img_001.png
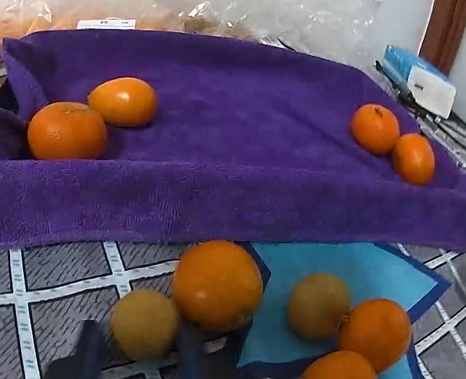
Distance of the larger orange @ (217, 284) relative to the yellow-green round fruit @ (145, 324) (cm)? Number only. 2.8
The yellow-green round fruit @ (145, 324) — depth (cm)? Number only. 10.2
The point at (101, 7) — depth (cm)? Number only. 30.8
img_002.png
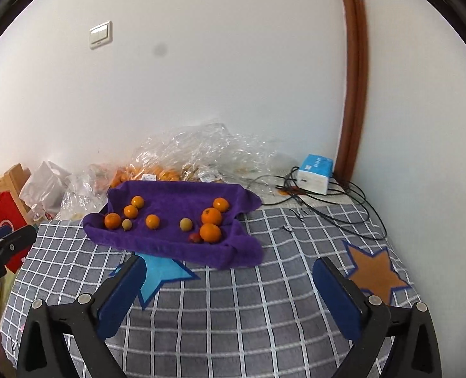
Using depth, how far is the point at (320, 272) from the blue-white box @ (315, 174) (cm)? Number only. 43.9
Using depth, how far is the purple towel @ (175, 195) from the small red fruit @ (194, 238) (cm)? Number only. 18.2
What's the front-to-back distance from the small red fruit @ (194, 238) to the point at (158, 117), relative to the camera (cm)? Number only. 20.2
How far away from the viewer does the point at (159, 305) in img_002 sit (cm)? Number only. 25.0
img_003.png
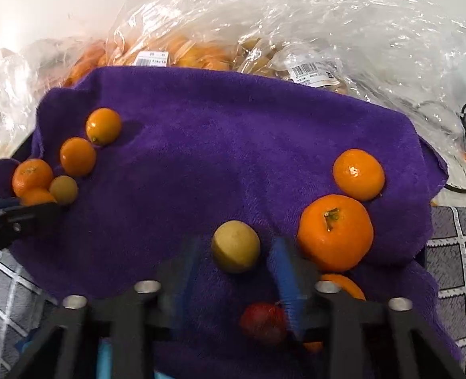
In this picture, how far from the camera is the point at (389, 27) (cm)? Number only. 17.9
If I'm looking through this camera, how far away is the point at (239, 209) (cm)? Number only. 15.7
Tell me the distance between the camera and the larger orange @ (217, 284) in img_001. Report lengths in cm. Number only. 11.5
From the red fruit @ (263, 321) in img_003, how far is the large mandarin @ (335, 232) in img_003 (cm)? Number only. 5.3
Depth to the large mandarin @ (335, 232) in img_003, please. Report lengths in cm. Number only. 10.9
